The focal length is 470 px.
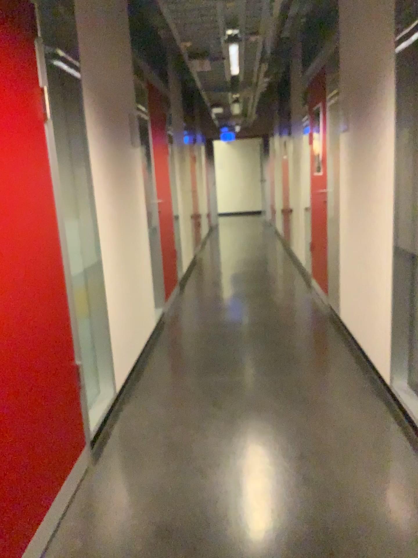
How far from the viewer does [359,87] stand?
9.12 ft

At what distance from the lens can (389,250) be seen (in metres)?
2.31

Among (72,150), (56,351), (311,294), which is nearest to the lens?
(56,351)

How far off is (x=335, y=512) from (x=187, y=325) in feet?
7.81

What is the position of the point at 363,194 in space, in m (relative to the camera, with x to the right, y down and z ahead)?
(0.93, -0.47, 2.80)

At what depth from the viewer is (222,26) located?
355 cm

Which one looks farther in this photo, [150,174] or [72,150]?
[150,174]

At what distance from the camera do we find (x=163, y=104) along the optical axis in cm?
442

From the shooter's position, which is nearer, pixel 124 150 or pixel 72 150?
pixel 72 150

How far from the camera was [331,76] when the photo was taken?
3688mm

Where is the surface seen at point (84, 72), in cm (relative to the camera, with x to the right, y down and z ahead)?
(-63, -103, 241)

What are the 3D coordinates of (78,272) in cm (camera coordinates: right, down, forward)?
(-66, 0, 239)

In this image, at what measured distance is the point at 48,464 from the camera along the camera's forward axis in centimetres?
172

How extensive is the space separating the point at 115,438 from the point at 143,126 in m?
2.57

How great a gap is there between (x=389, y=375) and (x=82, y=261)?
5.67ft

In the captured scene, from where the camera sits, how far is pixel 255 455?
2.11 metres

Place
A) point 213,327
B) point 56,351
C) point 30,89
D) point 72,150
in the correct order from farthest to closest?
point 213,327
point 72,150
point 56,351
point 30,89

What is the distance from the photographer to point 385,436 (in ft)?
7.24

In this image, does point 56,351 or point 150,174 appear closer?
point 56,351

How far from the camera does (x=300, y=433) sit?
89.1 inches

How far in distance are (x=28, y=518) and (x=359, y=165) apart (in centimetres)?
249

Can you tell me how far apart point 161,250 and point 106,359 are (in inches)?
73.7

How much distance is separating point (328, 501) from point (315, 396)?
86cm
